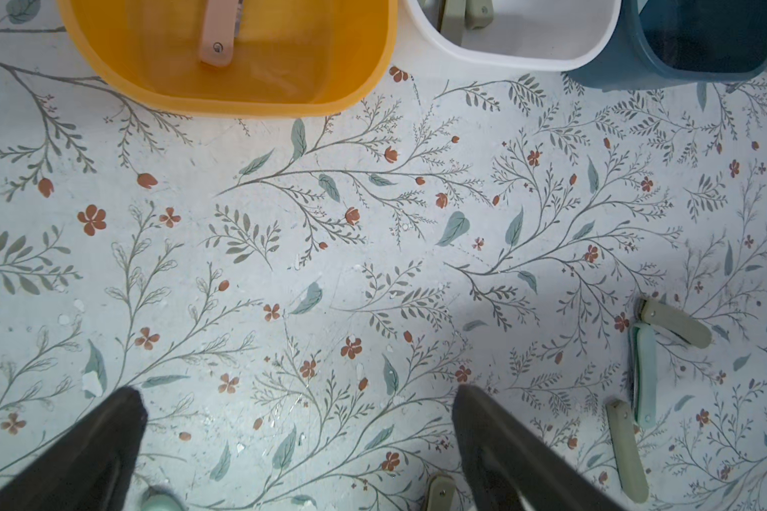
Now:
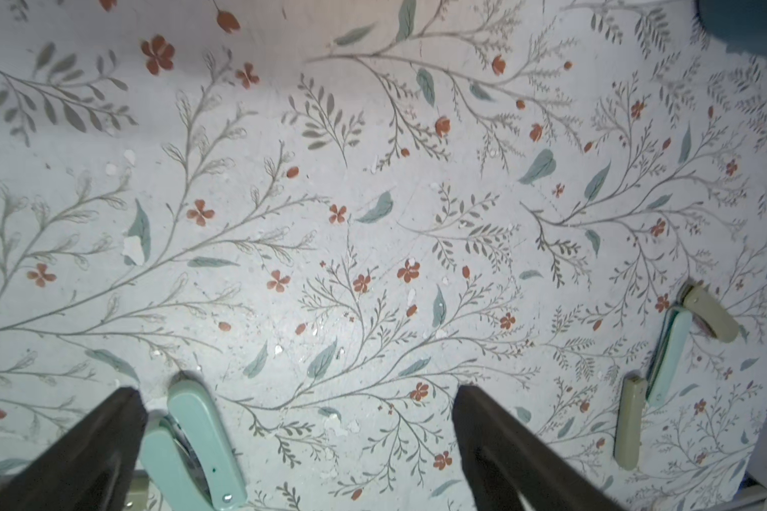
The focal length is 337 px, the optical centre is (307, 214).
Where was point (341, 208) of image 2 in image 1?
[274, 306]
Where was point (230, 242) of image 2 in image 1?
[177, 358]
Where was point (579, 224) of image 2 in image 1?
[508, 269]
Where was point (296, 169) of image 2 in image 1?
[226, 283]
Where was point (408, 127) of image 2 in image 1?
[321, 224]
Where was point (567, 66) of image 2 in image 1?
[455, 139]
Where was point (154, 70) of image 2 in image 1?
[91, 232]
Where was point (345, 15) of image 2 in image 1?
[245, 151]
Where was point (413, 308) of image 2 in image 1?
[364, 381]
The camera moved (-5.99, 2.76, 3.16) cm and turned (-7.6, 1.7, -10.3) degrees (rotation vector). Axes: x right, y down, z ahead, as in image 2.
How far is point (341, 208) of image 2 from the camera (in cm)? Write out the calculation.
Match in image 1: (274, 306)
Lens distortion: small
Without the rotation = (274, 306) rotated by (7.6, -1.7, 10.3) degrees = (253, 252)
Parallax in x = 253 - 341 = -88 px
Pixels from centre = 253 - 307 = -54 px
Depth = (focal length * move right - pixels from centre * move ahead) / parallax = (337 * (-5.99) - (-54) * 3.16) / (-88) = (-2018.63 - (-170.64)) / (-88) = -1847.99 / (-88) = 21.0 cm
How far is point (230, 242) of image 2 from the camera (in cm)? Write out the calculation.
Match in image 1: (177, 358)
Lens distortion: small, but non-square pixels can throw off triangulation
Estimated depth: about 20.0 cm
